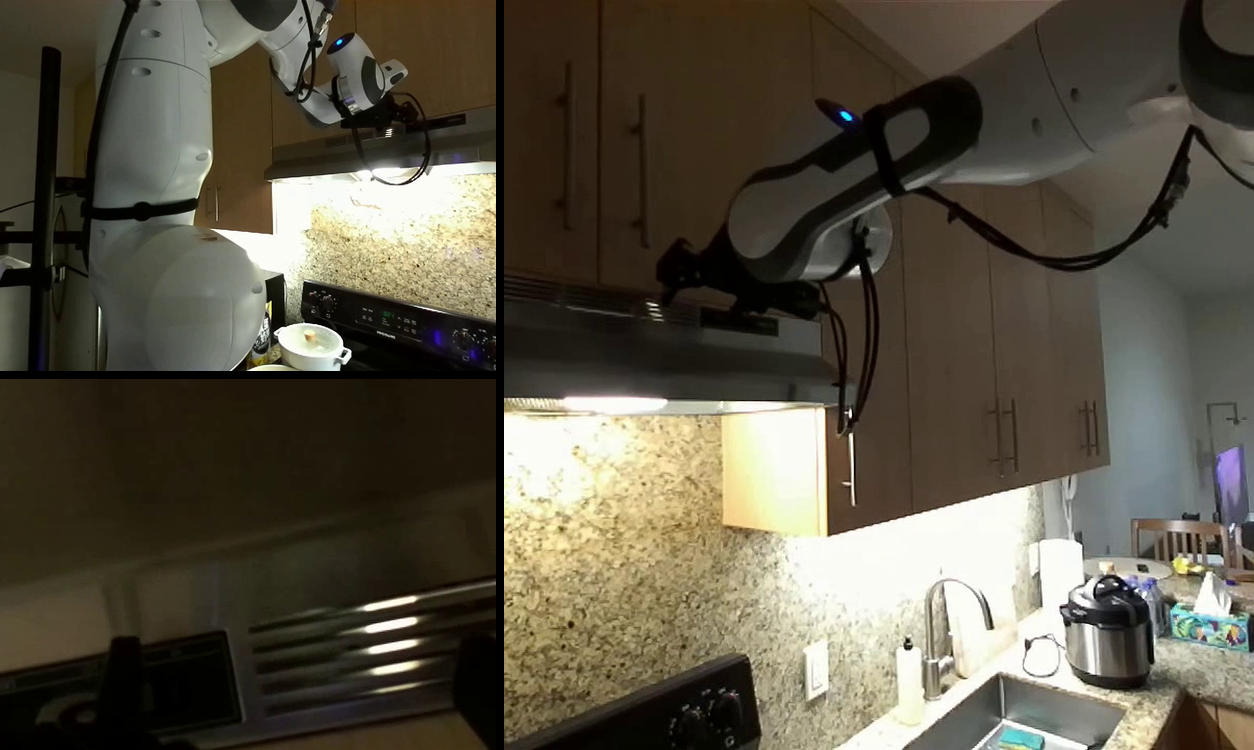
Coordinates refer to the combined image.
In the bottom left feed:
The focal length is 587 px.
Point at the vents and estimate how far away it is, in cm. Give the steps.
Location: (389, 648)
Edges: (384, 598), (401, 696)
Span in the image = sqrt((401 - 384)^2 + (696 - 598)^2) = 99 px
Physical span ≈ 3.0 cm
Distance from the camera = focal length * physical span / span in the image = 587 * 3.0 / 99 = 17.8 cm
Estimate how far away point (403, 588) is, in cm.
18.0
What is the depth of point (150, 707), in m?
0.188
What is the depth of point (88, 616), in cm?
19.3
